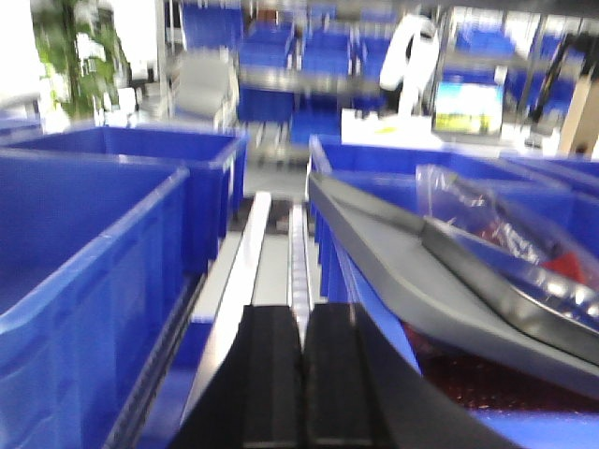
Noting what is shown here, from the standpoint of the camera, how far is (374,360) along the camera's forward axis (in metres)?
0.093

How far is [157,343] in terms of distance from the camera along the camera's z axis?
1.695 feet

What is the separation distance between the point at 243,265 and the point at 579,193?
0.533m

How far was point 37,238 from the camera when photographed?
0.642 m

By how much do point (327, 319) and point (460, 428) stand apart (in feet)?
0.138

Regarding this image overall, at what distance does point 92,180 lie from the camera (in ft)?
2.073

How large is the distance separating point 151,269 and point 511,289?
13.36 inches

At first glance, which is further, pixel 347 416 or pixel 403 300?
pixel 403 300

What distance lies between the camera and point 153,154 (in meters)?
0.969

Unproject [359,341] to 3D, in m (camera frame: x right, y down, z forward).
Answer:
(0.013, 0.028, 0.100)

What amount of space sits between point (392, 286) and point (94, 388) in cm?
23.7

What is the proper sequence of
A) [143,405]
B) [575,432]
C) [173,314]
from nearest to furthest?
1. [575,432]
2. [143,405]
3. [173,314]

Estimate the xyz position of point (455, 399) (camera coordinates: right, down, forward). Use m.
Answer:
(0.117, 0.142, 0.348)

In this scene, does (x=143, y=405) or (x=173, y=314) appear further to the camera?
(x=173, y=314)

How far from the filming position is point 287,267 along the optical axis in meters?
0.765

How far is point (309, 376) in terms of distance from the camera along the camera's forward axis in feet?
0.294

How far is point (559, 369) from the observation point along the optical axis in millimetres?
262
